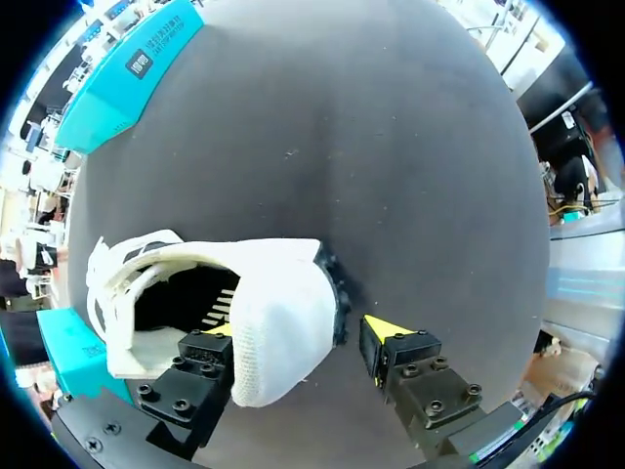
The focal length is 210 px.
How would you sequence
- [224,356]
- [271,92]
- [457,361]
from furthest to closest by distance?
[271,92], [457,361], [224,356]

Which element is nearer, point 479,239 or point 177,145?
point 479,239

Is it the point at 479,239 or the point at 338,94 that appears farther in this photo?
the point at 338,94

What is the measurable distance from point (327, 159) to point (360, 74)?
128 millimetres

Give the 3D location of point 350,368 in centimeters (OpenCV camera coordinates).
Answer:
(3.5, 11.5, 15.6)

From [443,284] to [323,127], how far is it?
7.19 inches

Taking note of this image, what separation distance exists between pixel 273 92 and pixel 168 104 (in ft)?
0.622

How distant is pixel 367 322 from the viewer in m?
0.105

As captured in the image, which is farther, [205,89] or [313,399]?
[205,89]

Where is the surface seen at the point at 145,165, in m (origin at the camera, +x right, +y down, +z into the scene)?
(-0.231, -0.103, 0.205)

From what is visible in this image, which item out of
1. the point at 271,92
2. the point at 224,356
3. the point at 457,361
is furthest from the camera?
the point at 271,92

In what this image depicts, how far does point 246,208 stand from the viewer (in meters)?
0.179

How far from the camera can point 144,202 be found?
19.9cm

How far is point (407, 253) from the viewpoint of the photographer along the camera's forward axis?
159 mm

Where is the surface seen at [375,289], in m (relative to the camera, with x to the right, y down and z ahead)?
(0.053, 0.041, 0.160)

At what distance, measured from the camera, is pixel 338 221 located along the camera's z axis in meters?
0.168

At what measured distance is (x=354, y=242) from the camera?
0.165 metres

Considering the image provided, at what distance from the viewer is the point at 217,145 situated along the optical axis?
190mm

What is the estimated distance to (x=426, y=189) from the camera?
16.1 cm

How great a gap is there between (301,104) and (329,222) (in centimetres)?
13.0

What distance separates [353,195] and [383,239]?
0.044 meters

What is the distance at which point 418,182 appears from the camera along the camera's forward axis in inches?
6.40

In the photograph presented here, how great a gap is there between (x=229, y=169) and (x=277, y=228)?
0.261ft
